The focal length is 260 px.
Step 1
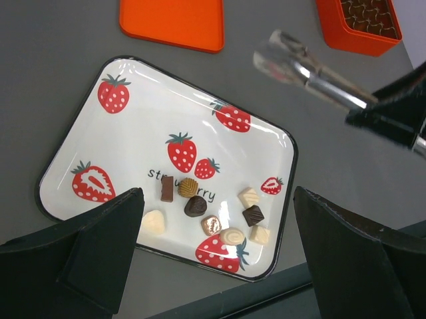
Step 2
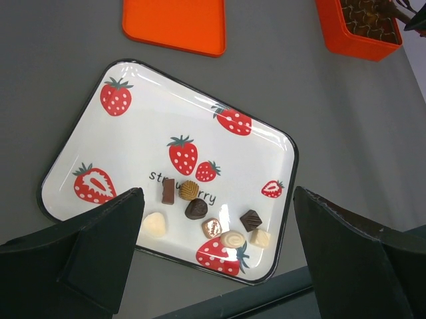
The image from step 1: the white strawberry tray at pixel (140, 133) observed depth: 392mm.
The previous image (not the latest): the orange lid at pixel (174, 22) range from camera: 462mm.
